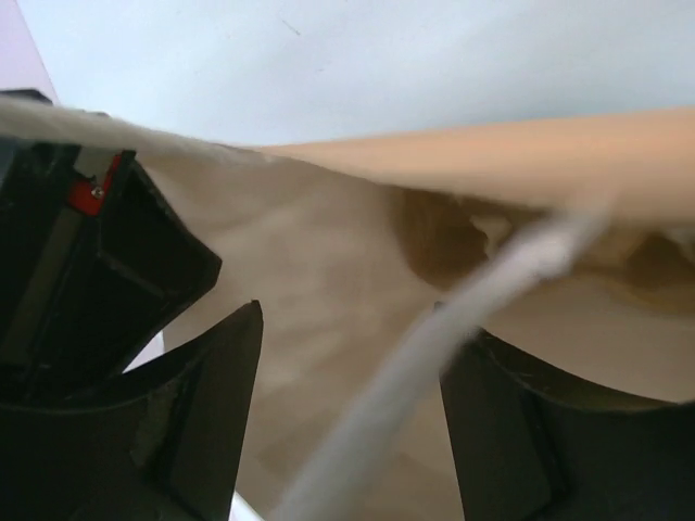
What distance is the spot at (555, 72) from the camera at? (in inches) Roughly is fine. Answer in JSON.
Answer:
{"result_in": 12}
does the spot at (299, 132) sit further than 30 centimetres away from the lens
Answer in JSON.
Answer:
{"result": true}
